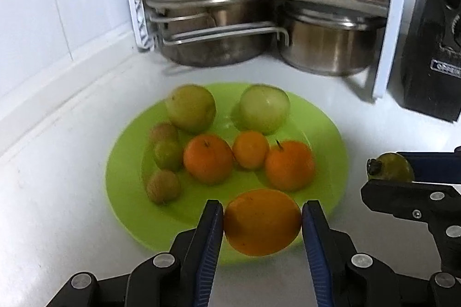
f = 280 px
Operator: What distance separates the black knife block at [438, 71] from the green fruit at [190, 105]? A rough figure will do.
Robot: 29 cm
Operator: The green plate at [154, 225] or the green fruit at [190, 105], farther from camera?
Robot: the green fruit
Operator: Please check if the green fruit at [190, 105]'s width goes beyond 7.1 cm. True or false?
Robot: false
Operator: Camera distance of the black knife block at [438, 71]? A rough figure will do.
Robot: 29 cm
